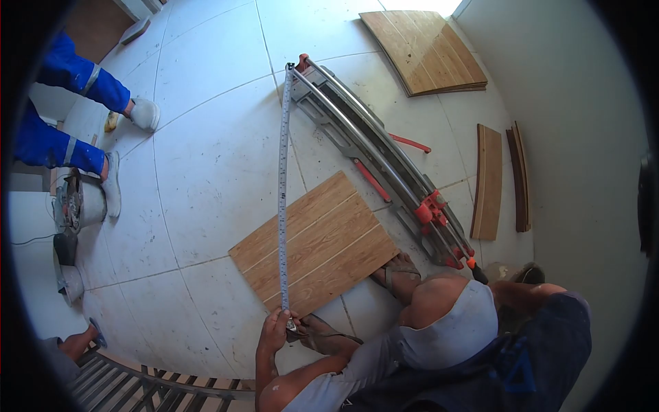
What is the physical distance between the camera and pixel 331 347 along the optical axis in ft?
1.68

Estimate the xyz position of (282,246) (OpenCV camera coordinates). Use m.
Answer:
(-0.114, 0.093, 0.456)

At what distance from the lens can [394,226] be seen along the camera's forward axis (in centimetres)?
58.8

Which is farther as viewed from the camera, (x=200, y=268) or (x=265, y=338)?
(x=200, y=268)

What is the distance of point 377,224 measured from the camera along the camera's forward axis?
55.6cm

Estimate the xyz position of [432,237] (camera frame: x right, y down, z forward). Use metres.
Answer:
(0.289, 0.096, 0.566)

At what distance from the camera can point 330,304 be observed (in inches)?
23.10

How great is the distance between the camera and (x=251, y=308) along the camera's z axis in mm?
571

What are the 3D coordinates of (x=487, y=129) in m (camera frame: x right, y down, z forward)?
(0.571, -0.279, 0.594)

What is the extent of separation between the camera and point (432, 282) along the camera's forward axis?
229 millimetres

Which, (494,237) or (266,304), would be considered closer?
(266,304)

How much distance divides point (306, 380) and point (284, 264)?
269 millimetres

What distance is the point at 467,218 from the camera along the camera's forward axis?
1.969ft

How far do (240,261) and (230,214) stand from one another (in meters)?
0.14

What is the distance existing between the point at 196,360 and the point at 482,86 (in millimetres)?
1659

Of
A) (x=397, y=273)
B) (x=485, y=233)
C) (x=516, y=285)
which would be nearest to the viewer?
(x=516, y=285)

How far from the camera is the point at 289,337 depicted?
444 millimetres

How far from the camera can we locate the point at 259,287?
21.71 inches

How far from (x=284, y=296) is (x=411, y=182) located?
45.6 centimetres

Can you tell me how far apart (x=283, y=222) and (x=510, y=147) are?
886 mm

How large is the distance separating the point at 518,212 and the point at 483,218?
22.7 cm

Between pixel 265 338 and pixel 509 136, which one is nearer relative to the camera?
pixel 265 338

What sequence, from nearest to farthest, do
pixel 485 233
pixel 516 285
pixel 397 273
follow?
pixel 516 285 < pixel 397 273 < pixel 485 233
